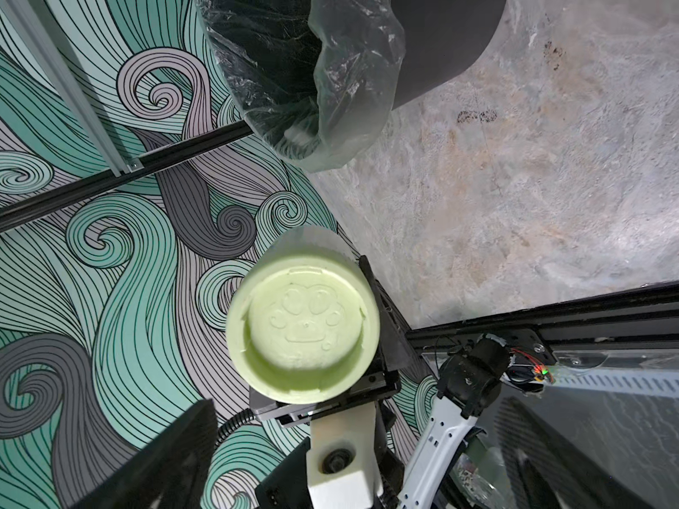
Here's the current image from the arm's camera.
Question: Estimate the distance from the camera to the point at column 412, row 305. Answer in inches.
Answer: It's roughly 27.5 inches from the lens.

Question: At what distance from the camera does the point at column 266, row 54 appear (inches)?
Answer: Estimated at 12.6 inches.

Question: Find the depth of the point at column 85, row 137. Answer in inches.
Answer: Roughly 24.0 inches.

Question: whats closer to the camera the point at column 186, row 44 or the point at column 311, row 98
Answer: The point at column 311, row 98 is closer to the camera.

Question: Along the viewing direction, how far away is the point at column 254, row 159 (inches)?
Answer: Somewhere near 33.7 inches.

